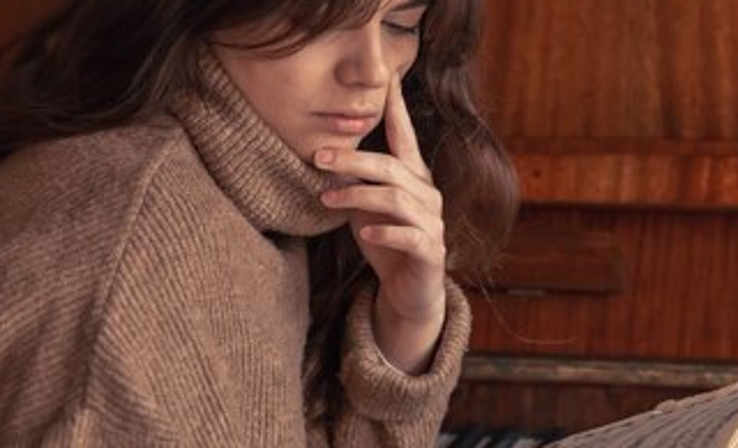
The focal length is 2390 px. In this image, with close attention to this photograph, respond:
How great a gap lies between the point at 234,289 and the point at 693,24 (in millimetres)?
990

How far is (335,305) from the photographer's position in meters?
2.19

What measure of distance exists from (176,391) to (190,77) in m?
0.30

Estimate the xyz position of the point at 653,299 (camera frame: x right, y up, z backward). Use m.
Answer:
(0.32, -0.08, -2.66)

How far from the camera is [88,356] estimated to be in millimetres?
1676

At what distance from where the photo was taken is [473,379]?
2.69 meters

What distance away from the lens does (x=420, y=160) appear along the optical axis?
205 cm

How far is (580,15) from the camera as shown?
2712 mm

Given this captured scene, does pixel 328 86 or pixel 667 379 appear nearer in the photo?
pixel 328 86

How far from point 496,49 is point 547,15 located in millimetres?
72

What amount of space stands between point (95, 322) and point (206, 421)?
5.0 inches

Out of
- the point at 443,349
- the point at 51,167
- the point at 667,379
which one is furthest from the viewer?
the point at 667,379

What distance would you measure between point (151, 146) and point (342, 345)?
0.40 m

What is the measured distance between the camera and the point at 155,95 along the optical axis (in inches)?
74.5

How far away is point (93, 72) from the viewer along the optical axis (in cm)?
196

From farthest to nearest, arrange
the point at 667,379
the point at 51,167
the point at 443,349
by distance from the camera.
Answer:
1. the point at 667,379
2. the point at 443,349
3. the point at 51,167

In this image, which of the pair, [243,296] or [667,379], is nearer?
[243,296]

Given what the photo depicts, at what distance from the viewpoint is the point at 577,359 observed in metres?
2.66

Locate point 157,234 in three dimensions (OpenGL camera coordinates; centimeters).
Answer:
(-16, -1, -177)

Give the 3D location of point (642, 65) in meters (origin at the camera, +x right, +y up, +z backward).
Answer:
(0.31, 0.18, -2.70)

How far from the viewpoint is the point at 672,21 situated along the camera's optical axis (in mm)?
2683

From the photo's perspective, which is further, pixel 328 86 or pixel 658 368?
pixel 658 368

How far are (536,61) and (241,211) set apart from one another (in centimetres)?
87
